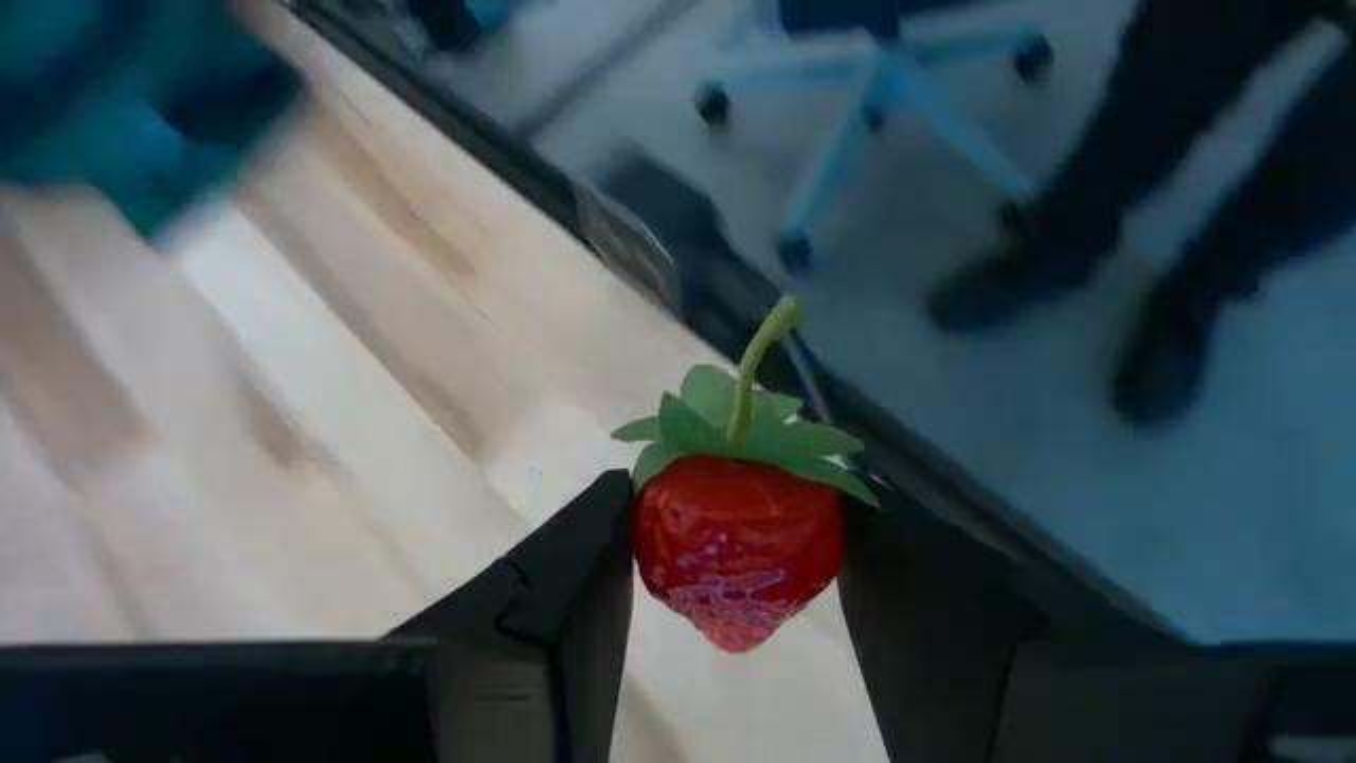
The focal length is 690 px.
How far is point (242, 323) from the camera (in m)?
0.297
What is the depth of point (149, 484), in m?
0.273
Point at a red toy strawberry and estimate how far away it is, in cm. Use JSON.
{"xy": [742, 477], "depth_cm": 9.5}
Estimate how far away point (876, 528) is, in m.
0.086
